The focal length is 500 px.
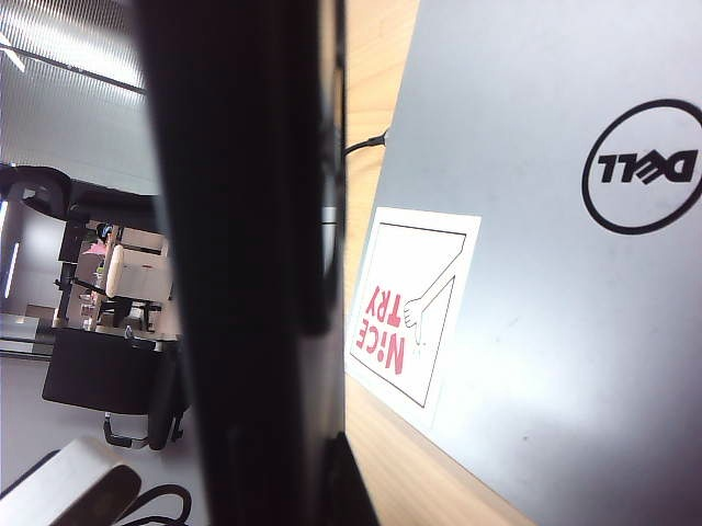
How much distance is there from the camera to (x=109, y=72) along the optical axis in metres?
3.497

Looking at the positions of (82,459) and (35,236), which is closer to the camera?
(82,459)

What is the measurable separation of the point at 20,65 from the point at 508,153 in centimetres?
420.1

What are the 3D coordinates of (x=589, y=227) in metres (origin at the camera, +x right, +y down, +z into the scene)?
(0.073, -0.011, 0.158)

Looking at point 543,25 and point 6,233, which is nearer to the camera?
point 543,25

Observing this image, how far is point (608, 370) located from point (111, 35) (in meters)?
3.941

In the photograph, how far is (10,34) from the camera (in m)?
3.279

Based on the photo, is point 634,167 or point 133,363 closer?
point 634,167

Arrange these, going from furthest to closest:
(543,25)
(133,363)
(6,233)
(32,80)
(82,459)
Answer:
(6,233)
(32,80)
(133,363)
(543,25)
(82,459)

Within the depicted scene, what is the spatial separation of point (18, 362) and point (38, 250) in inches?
50.96

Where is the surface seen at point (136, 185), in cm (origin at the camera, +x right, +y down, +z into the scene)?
(-177.3, -60.9, 402.7)

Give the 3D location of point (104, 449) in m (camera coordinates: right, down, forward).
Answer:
(-0.088, 0.066, 0.176)

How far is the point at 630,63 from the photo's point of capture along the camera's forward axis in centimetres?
15.6

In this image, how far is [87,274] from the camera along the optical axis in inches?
175.29

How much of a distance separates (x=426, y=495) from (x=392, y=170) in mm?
167

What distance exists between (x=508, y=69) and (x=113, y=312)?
4492mm

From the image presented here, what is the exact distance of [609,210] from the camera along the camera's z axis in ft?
0.503

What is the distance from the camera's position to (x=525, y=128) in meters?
0.191

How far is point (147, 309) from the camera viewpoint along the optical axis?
421.2cm

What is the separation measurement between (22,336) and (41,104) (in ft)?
5.992

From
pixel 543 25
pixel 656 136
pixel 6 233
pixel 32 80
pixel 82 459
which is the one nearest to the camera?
pixel 656 136

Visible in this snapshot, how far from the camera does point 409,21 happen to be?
1.115 feet

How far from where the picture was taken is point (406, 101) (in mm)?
279
